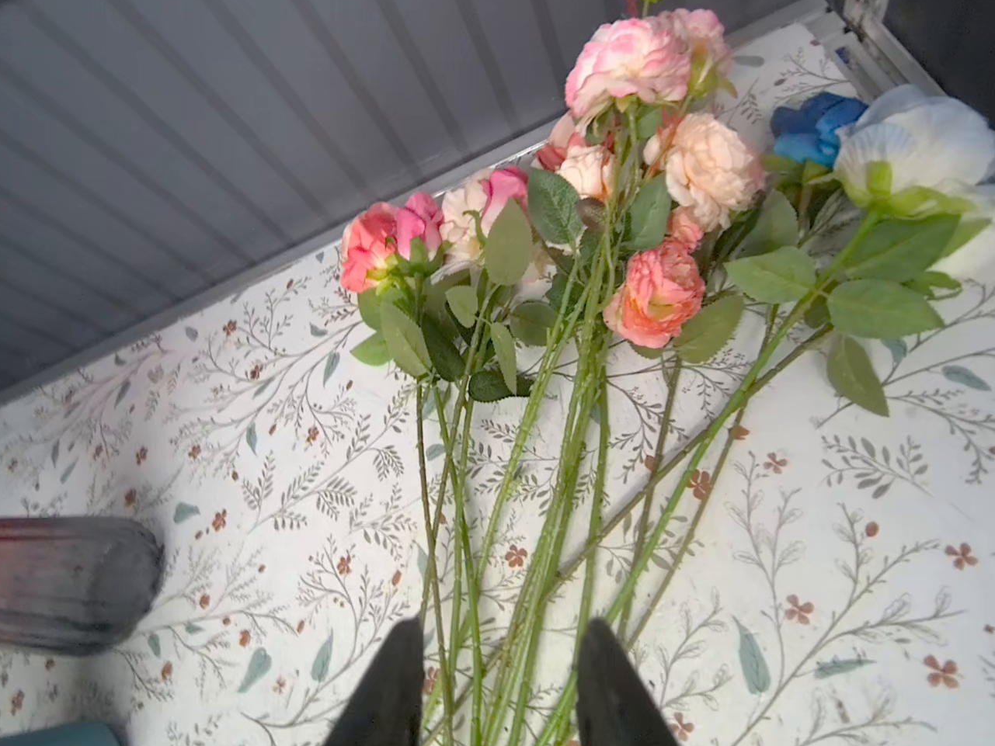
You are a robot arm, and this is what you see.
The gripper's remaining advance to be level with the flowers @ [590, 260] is 286 mm.
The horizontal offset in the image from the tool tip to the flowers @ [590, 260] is 55 mm to the right.
